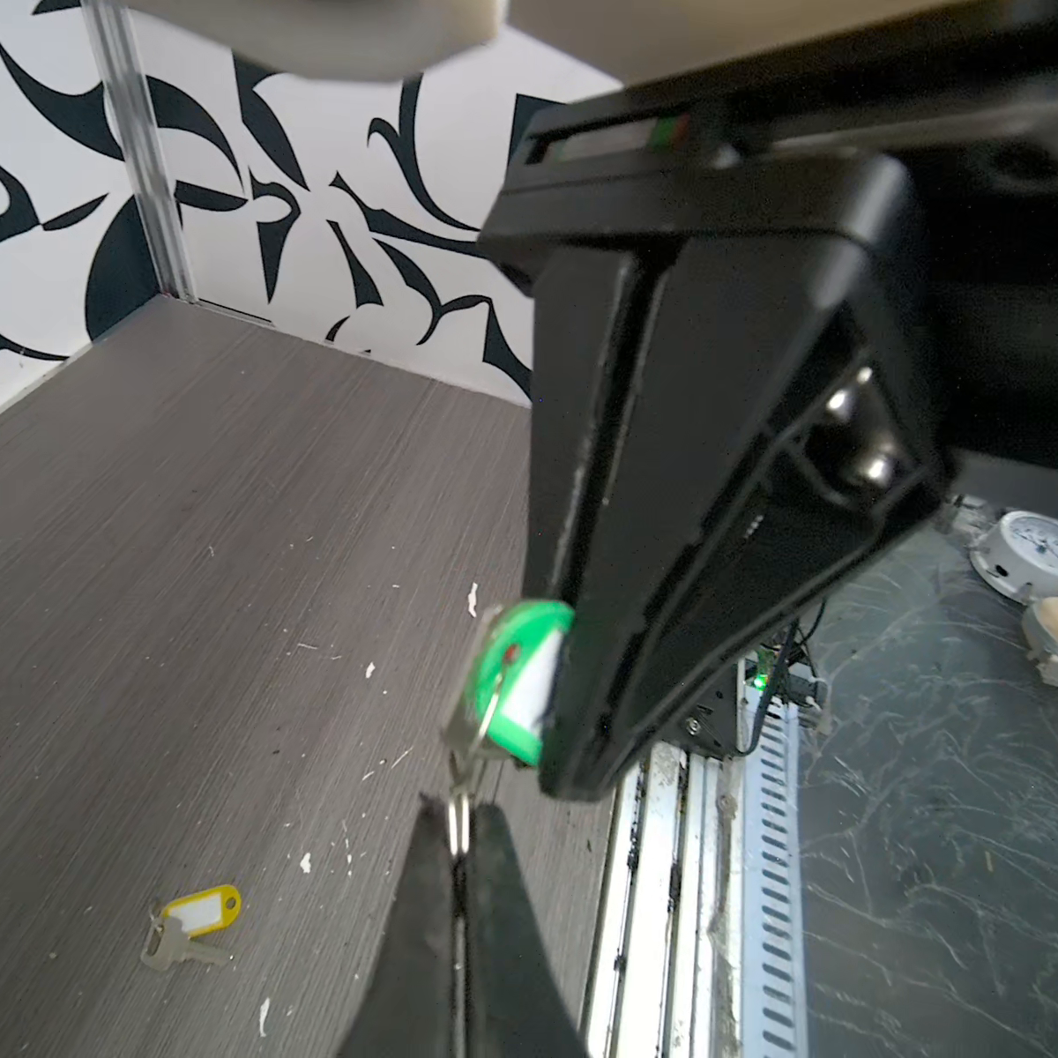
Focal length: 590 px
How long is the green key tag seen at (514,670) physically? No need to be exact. Approximately 2 centimetres.
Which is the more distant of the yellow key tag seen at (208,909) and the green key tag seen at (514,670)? The yellow key tag.
